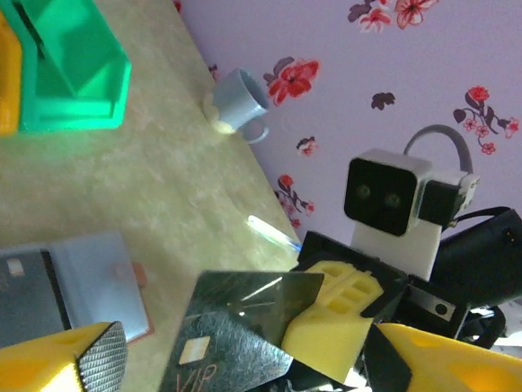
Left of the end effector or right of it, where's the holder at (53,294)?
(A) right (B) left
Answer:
(B) left
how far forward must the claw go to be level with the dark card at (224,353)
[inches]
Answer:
0.6 inches
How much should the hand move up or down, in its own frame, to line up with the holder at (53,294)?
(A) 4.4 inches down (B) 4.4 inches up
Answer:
(A) 4.4 inches down
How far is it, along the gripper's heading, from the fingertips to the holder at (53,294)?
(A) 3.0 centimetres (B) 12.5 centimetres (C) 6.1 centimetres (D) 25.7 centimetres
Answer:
(B) 12.5 centimetres
